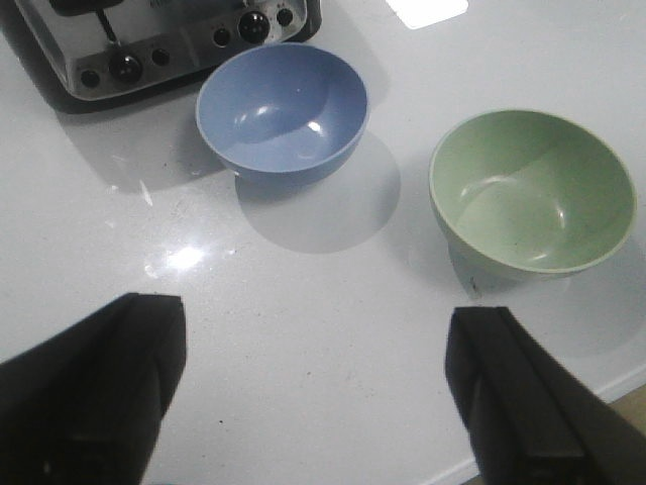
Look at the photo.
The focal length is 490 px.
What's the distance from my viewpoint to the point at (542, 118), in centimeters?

Somewhere near 36 cm.

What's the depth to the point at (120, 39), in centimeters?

It's roughly 40 cm from the lens.

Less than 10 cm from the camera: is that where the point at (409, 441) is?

No.

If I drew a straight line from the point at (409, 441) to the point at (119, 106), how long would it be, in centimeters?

Straight line: 37 cm.

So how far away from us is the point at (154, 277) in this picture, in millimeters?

The camera is 372 mm from the point at (154, 277).

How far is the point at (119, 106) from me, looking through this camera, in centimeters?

It's roughly 45 cm from the lens.

